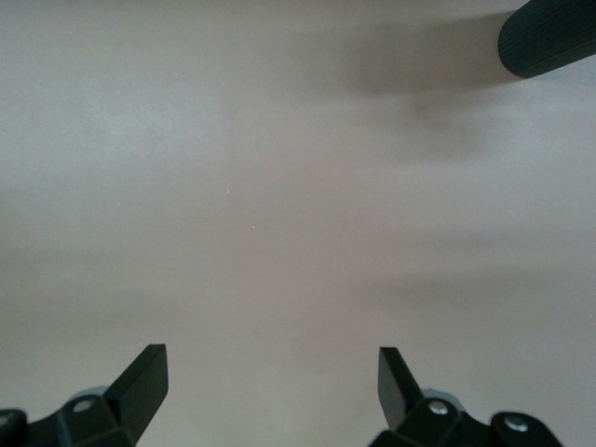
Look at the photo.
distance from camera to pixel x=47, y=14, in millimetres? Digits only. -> 510
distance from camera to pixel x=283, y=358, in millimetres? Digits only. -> 599
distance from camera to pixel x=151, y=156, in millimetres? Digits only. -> 543
